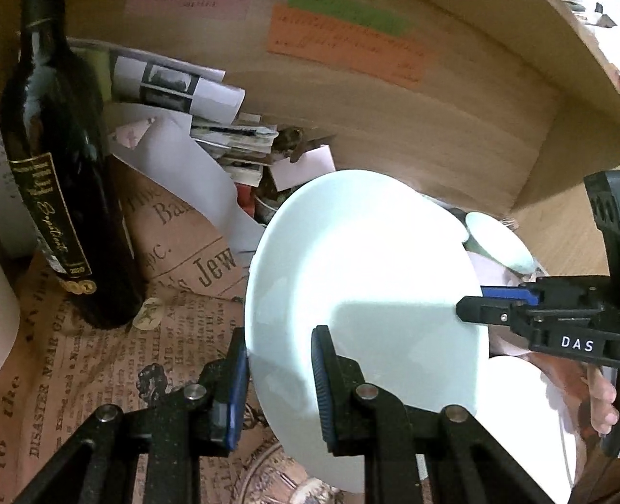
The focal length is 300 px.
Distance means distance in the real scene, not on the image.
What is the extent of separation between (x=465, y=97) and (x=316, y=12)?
0.24 meters

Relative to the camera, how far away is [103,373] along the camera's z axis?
0.554 feet

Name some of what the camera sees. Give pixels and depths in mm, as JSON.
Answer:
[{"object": "newspaper-print sheet", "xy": [101, 358], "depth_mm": 184}, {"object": "dark wine bottle", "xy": [62, 199], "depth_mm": 125}]

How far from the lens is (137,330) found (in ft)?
0.67

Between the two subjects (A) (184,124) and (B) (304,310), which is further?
(A) (184,124)

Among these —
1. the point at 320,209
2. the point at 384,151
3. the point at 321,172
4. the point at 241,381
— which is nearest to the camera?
the point at 241,381

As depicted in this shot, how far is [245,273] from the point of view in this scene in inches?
9.85

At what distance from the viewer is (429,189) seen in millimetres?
457

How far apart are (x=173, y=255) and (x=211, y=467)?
166 mm

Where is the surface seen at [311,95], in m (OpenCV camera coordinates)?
(0.006, -0.194, 0.332)

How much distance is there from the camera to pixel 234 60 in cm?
28.5

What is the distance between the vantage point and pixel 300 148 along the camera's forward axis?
0.31 meters

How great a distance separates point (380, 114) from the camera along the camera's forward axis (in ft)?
1.19

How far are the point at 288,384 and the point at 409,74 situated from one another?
1.267ft

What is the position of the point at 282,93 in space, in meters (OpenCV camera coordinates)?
(-0.030, -0.193, 0.324)

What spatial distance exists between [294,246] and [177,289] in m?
0.15

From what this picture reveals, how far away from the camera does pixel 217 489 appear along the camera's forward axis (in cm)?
13.1

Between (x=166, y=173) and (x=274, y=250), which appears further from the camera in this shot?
(x=166, y=173)
